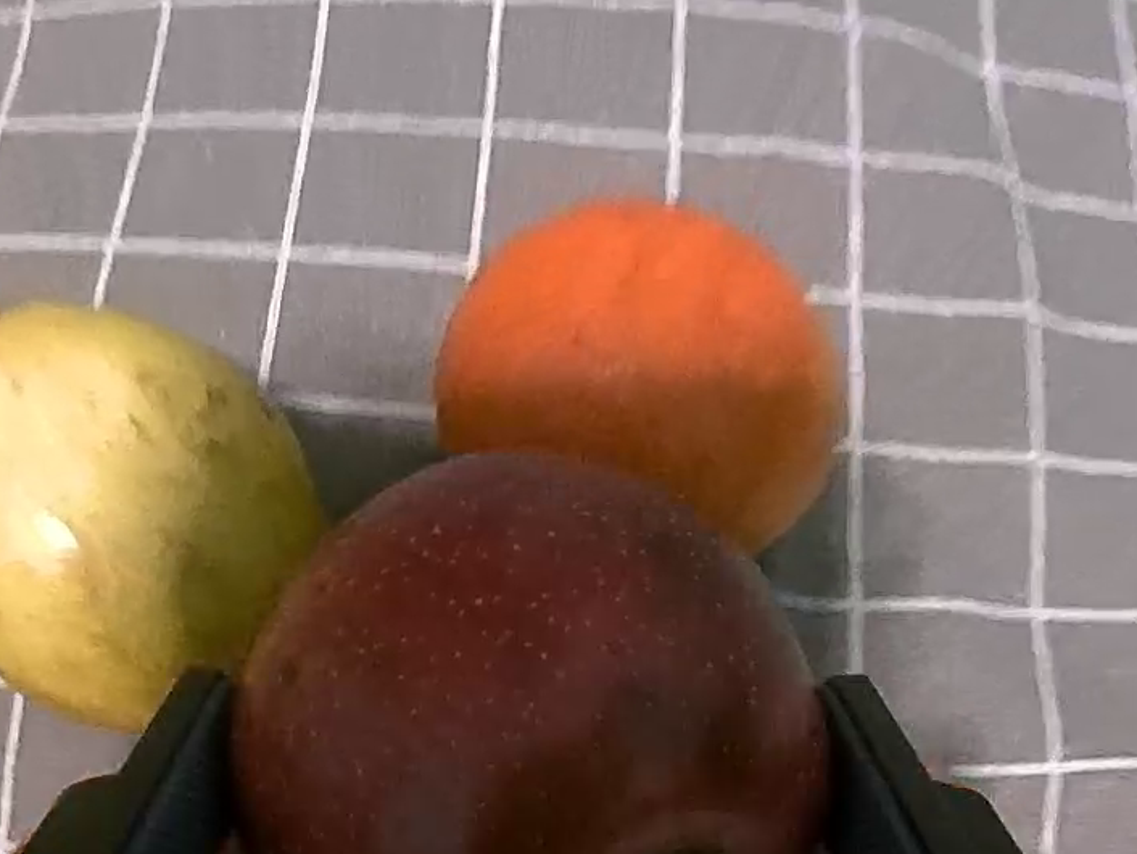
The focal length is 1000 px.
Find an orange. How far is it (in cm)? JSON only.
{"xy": [641, 337], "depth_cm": 14.2}
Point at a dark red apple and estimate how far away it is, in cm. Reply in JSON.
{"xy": [525, 716], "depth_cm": 8.2}
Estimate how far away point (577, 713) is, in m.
0.08
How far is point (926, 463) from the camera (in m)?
0.19
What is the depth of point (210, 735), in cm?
9.9
